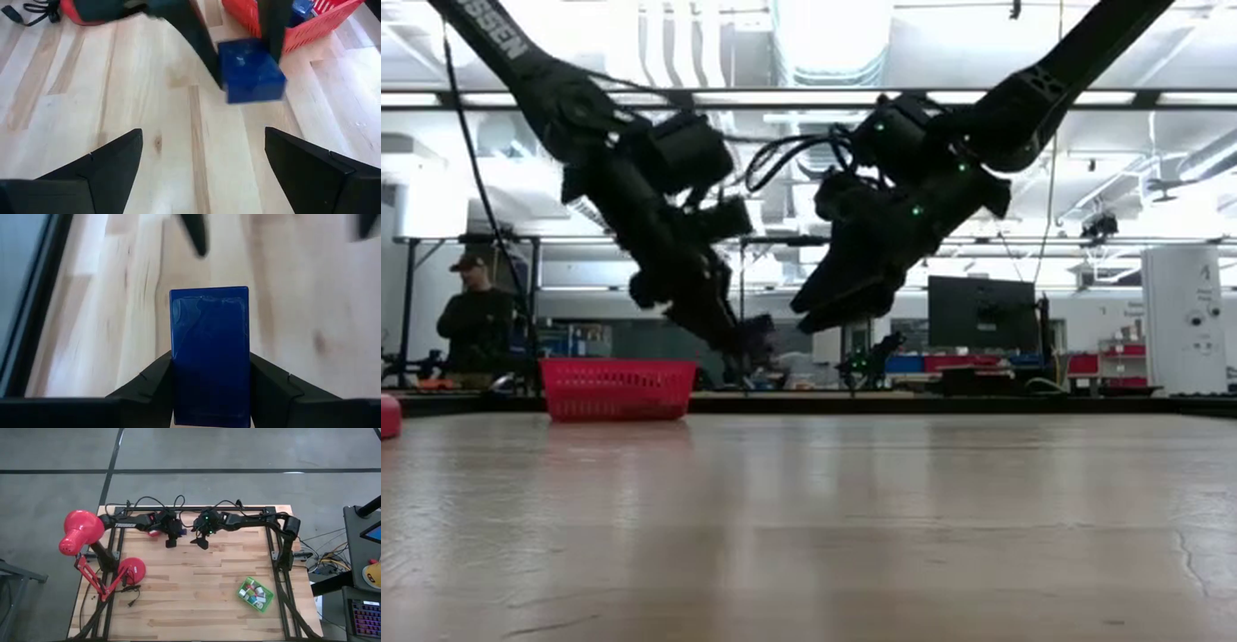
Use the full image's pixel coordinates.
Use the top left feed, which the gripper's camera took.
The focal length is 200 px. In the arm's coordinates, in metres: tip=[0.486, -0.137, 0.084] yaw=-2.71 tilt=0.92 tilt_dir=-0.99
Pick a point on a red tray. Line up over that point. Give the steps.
Red tray: pixel (309, 29)
Where the gripper would land: (217, 172)
Error right in the picture ≈ 0.106 m
Error up in the picture ≈ 0.130 m
Picture right, in the arm's axes = (cos(yaw), sin(yaw)) = (cos(-2.71), sin(-2.71)) = (-0.908, -0.418)
Picture up, in the arm's axes = (-sin(yaw), cos(yaw)) = (0.418, -0.908)
Move = error right × picture right + error up × picture up = 0.106 × (-0.908, -0.418) + 0.130 × (0.418, -0.908) = (-0.042, -0.162) m
Goal = tip + move = (0.486, -0.137) + (-0.042, -0.162) = (0.444, -0.299) m
Length of the move = √((-0.042)² + (-0.162)²) = 0.167 m
Lined up before the move (within 0.02 m)? 0.167 ≥ 0.02, so no
